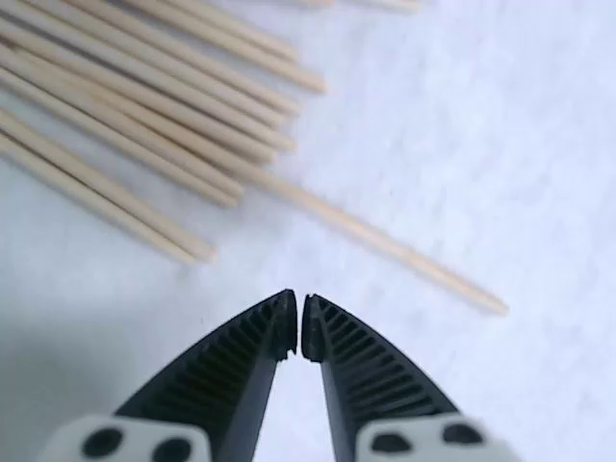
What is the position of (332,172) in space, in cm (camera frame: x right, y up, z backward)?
(0.5, 2.2, -16.0)

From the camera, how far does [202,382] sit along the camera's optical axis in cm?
9.0

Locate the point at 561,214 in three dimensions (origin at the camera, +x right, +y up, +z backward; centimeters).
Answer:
(10.1, 0.7, -18.1)

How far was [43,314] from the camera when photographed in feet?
0.48

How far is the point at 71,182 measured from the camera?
14.6cm

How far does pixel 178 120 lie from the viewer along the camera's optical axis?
5.95 inches

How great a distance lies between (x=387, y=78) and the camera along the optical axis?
0.525 ft

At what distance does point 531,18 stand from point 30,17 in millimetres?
177

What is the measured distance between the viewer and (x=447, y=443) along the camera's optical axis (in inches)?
2.88

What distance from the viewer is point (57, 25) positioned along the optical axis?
13.7 centimetres

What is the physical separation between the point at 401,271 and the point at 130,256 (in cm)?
10.0

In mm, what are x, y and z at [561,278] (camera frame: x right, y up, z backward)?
(104, -20, -185)

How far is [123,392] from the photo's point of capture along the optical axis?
15.6cm

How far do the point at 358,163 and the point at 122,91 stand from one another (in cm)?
8.5

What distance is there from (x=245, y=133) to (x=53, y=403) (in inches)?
4.55

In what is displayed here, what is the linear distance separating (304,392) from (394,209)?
0.08 m

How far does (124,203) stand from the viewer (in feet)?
0.49

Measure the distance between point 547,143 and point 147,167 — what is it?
0.15 metres
